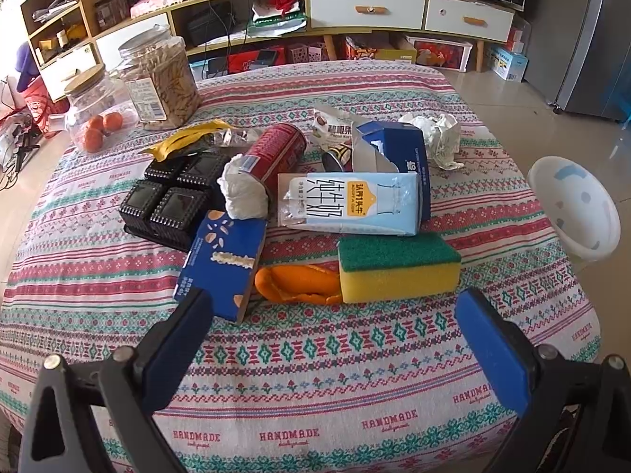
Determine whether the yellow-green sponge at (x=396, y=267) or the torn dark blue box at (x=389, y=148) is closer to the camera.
The yellow-green sponge
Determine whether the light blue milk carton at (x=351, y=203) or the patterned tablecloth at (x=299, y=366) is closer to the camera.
The patterned tablecloth
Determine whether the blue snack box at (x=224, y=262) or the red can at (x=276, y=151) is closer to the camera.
The blue snack box
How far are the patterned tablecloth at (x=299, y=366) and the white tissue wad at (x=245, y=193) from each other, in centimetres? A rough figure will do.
Roughly 14 centimetres
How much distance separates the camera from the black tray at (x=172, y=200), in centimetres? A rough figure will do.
Roughly 25 centimetres
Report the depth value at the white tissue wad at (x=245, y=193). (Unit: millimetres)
Roughly 236 millimetres
